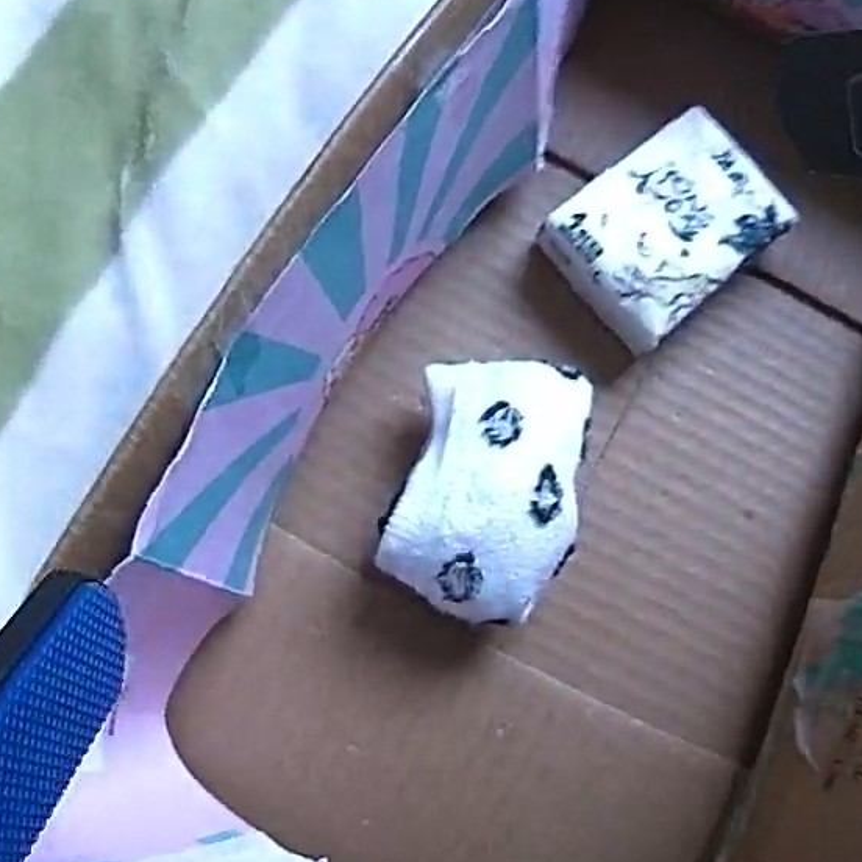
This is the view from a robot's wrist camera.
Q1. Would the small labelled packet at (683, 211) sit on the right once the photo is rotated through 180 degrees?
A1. No

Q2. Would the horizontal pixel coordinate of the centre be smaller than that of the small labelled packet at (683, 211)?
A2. Yes

